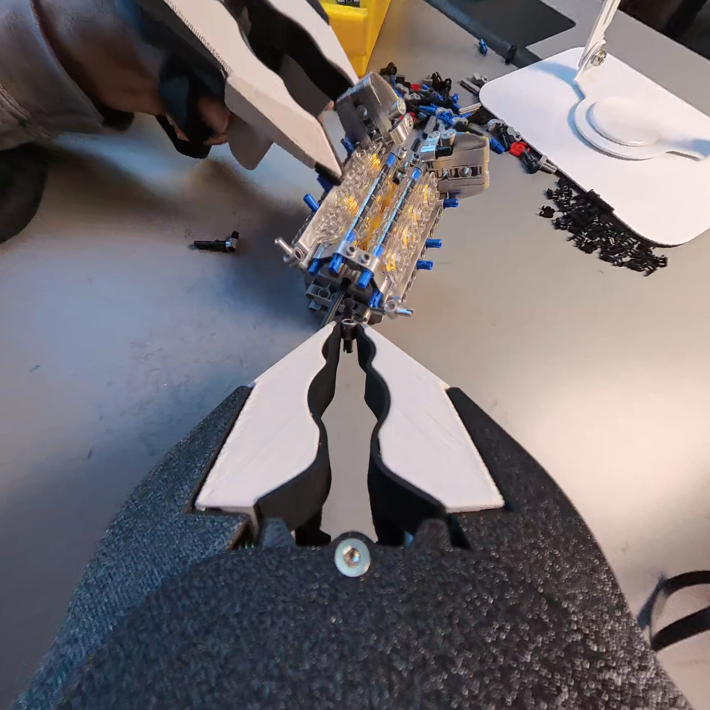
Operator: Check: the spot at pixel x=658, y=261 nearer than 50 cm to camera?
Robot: yes
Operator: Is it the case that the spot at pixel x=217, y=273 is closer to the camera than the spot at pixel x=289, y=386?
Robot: no
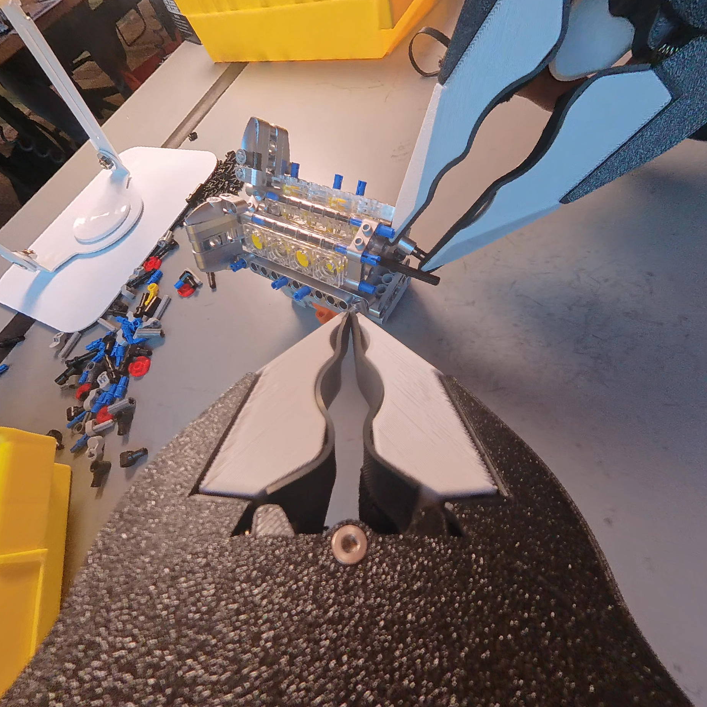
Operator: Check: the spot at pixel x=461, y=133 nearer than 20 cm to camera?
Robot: yes
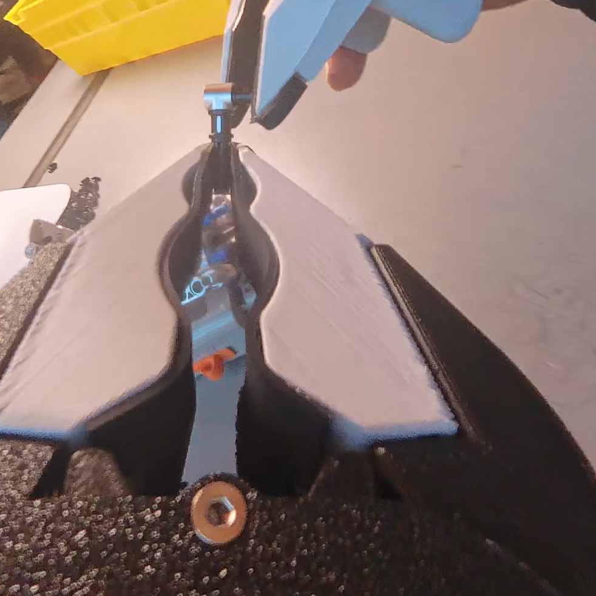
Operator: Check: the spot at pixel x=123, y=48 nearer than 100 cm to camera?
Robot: yes
